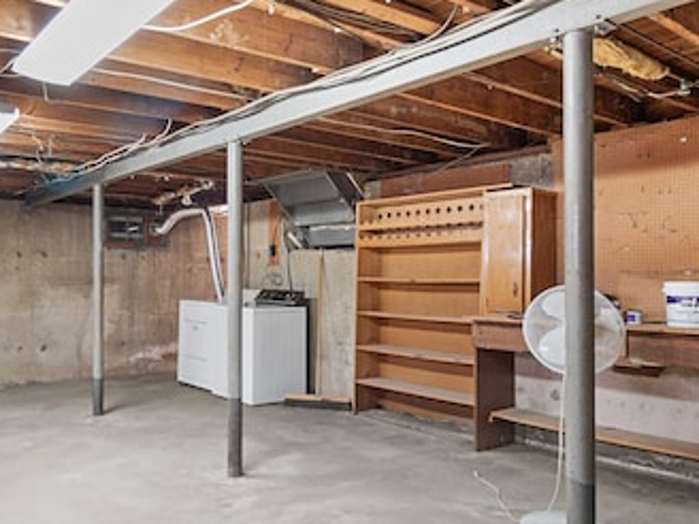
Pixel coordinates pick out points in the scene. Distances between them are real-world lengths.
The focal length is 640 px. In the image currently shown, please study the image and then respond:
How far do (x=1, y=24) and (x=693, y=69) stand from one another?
3.31 metres

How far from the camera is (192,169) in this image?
596 cm

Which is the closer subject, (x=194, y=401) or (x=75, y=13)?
(x=75, y=13)

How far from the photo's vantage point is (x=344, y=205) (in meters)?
6.13

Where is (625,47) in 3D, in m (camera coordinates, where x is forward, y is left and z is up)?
(3.12, -1.17, 0.93)

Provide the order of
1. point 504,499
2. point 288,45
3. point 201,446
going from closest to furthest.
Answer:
point 288,45 → point 504,499 → point 201,446

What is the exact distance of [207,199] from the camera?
25.0 ft

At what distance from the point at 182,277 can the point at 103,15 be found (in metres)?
6.09

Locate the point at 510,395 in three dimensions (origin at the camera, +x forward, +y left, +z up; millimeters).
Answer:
(4888, -1127, -972)

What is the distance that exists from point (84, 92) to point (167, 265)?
15.2ft

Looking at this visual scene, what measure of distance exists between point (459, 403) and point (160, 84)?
10.9 feet

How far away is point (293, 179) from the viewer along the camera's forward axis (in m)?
6.22

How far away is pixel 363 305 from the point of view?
18.8 ft

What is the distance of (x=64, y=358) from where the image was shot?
7.02 m

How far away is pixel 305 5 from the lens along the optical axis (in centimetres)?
257

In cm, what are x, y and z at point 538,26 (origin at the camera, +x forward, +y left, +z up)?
(240, -62, 80)

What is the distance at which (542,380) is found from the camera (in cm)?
495

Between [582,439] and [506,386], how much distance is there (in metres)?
2.67

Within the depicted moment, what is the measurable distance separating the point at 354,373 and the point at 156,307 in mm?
3336

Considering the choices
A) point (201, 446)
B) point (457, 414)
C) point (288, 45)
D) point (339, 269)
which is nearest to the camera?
point (288, 45)

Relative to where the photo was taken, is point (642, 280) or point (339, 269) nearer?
point (642, 280)

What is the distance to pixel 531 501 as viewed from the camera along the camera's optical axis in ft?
11.5

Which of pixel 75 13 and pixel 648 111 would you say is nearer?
pixel 75 13
